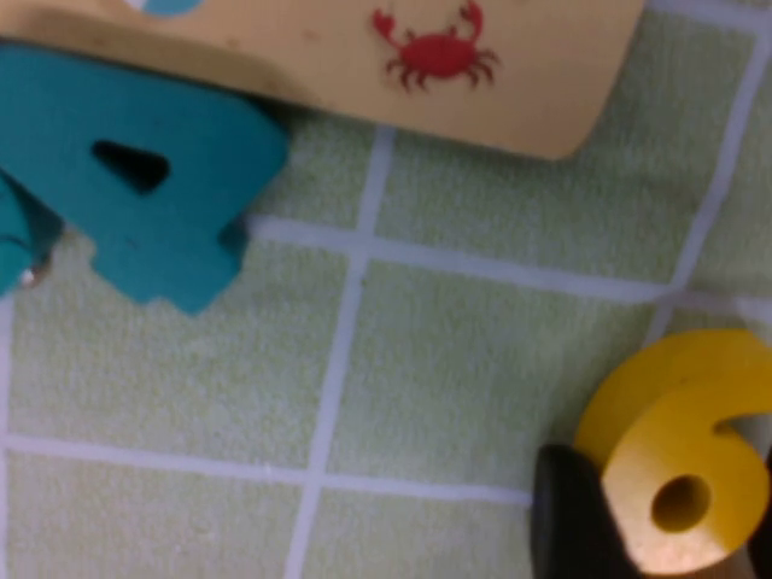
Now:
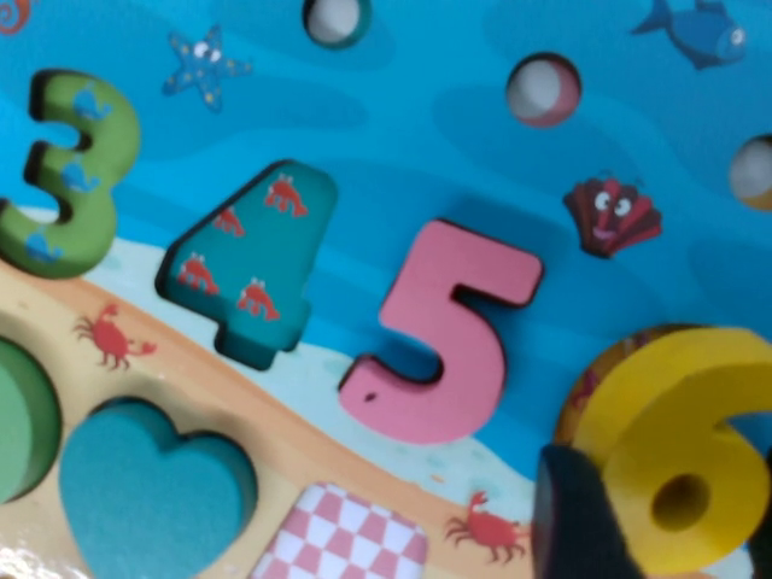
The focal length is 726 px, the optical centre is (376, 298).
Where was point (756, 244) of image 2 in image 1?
out of view
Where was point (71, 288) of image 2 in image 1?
out of view
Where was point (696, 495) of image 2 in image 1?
moved
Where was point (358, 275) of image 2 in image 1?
out of view
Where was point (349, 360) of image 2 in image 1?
out of view
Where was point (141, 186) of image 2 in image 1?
out of view
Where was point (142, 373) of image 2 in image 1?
out of view
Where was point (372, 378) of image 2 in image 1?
out of view
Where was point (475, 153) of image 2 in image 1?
out of view
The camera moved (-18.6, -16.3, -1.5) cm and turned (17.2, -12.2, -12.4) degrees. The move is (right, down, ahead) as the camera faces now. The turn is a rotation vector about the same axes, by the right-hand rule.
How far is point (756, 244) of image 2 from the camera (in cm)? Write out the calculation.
In image 1: out of view, so can't triangulate
Estimated depth ≈ 12.7 cm
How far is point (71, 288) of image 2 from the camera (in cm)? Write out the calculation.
In image 1: out of view, so can't triangulate
Estimated depth ≈ 14.9 cm
